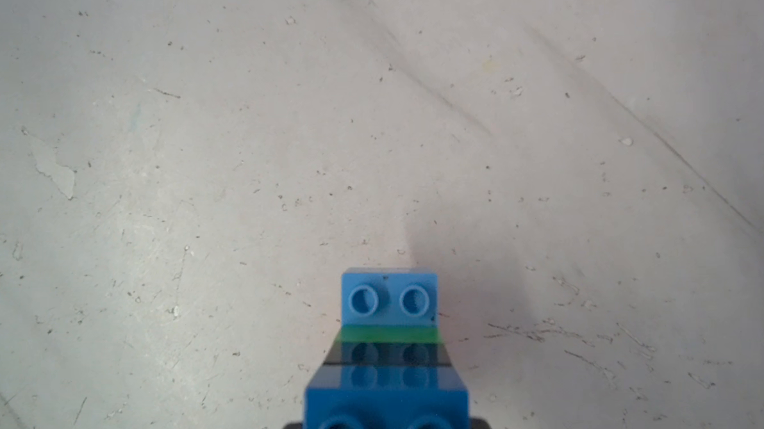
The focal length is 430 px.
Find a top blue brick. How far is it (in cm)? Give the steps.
Position in the image: (386, 296)
Opposite edges: (341, 297), (437, 298)
Size in pixels = √((437 − 341)² + (298 − 297)²) = 96 px
True size ≈ 2.9 cm
Depth = focal length × true size ÷ size in pixels = 430 × 2.9 ÷ 96 = 13.0 cm
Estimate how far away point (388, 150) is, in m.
0.20
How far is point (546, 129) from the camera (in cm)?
20.0
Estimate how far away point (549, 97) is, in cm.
20.1
